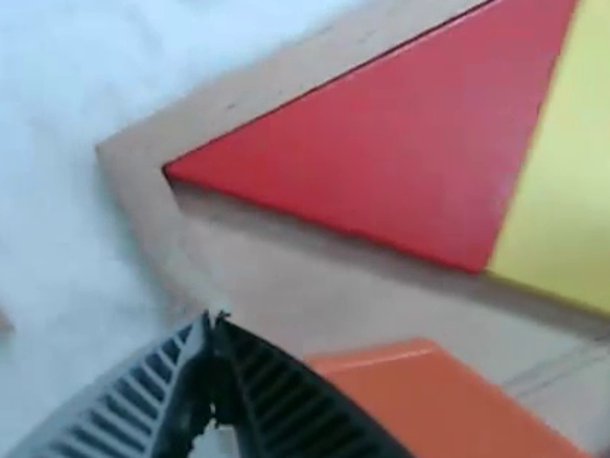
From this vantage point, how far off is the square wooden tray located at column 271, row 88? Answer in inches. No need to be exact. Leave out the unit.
5
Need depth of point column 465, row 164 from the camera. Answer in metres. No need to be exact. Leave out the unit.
0.14
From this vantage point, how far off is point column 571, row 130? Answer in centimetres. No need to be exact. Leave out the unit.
14
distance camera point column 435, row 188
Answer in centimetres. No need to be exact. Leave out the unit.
14
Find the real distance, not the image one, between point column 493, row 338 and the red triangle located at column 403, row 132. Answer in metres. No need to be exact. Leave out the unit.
0.05
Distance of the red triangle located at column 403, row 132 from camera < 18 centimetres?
Yes.
